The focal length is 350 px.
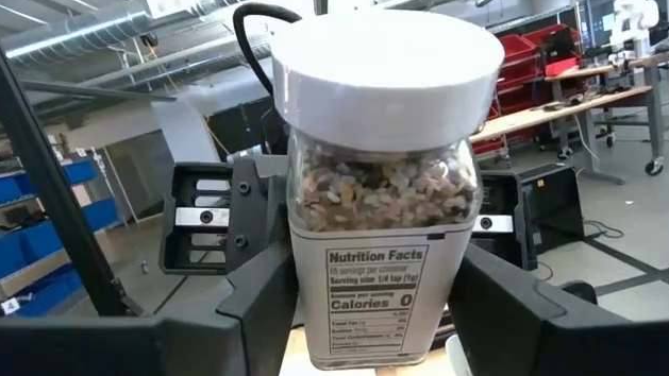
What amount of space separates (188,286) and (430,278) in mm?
3892

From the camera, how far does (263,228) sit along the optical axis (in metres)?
0.159

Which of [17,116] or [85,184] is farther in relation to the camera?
[85,184]

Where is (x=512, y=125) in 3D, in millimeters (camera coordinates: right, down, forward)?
(1566, -548, 2998)

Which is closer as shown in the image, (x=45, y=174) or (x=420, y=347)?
(x=420, y=347)

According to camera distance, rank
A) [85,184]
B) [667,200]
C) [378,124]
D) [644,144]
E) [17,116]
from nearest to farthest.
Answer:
[378,124]
[17,116]
[667,200]
[644,144]
[85,184]

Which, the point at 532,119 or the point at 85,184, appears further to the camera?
the point at 85,184

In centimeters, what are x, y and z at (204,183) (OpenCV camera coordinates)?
(-7.0, -0.3, 18.5)

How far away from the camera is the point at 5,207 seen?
3.264m

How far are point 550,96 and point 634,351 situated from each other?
4543mm

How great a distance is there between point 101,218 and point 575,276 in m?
4.359

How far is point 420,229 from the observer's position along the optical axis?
0.072 meters

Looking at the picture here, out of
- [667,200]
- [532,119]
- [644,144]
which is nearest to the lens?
[667,200]

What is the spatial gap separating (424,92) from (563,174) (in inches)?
106.05

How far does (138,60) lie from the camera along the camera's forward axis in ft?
14.745

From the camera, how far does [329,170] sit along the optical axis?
69mm

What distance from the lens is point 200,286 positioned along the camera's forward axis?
3.441 meters

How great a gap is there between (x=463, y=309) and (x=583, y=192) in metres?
3.689

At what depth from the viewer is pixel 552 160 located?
355.6cm

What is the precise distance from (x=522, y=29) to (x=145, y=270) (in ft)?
18.819

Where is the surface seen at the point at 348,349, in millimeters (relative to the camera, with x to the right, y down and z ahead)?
(4, 48, 101)

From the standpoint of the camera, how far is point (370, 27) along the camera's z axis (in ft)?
0.241

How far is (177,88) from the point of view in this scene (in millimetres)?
5090
